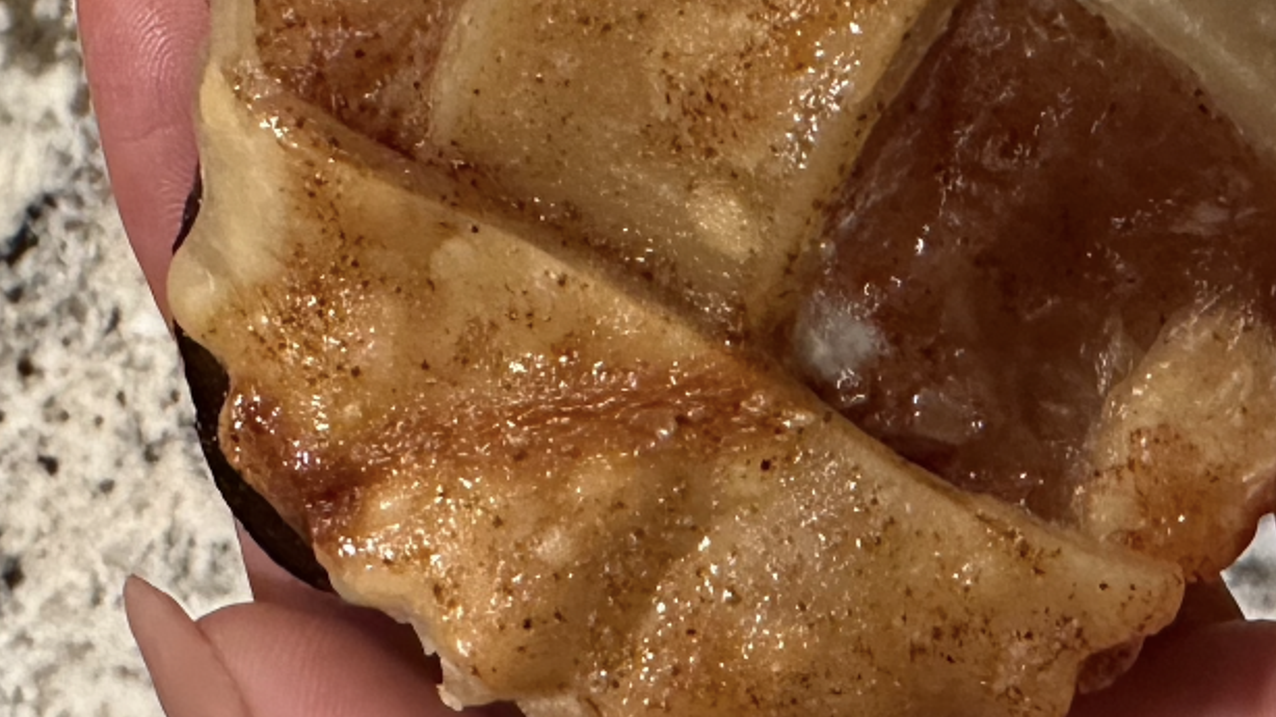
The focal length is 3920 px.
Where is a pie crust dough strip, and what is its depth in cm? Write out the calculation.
Location: (616, 474)
Edges: (190, 235), (1062, 713)
Size in pixels = sqrt((1062 - 190)^2 + (713 - 235)^2) = 994 px
Physical size ≈ 5.2 cm
Depth = focal length * physical size / size in pixels = 3920 * 5.2 / 994 = 20.5 cm
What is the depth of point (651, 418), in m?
0.204
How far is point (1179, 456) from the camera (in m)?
0.213
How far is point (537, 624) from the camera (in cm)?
20.2
